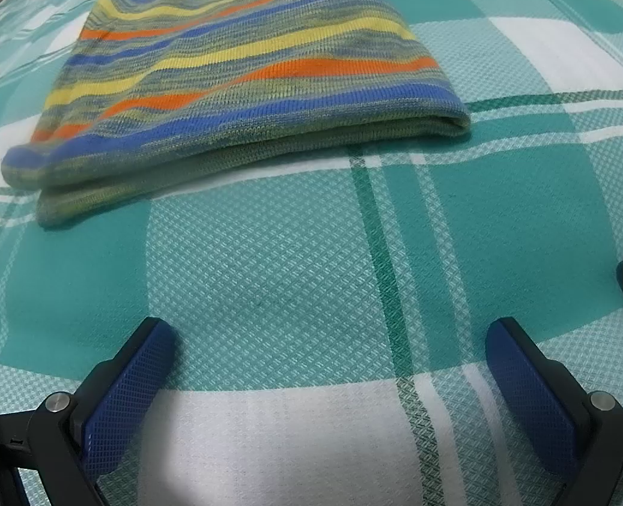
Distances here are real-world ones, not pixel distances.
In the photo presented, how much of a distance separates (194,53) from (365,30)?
0.08m

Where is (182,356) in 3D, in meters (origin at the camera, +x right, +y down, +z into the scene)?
(-0.037, 0.031, 0.101)

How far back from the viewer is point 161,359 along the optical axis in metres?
0.10

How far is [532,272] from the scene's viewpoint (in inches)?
3.93

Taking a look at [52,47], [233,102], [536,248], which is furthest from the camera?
[52,47]

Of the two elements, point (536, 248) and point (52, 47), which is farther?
point (52, 47)

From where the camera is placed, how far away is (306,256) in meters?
0.11

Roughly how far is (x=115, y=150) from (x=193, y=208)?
0.146 ft

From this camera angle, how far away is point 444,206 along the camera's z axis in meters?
0.11

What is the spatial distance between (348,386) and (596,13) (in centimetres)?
29.3

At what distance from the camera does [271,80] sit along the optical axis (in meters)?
0.13

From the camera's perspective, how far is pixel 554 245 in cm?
10.1

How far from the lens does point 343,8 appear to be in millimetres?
142

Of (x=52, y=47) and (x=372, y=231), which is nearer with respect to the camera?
(x=372, y=231)

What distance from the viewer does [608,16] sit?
16.4 centimetres

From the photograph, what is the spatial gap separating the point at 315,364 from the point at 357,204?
51mm

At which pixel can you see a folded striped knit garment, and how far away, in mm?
(237, 71), 141 mm

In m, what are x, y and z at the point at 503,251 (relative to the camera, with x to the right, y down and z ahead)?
(0.059, 0.000, 0.104)
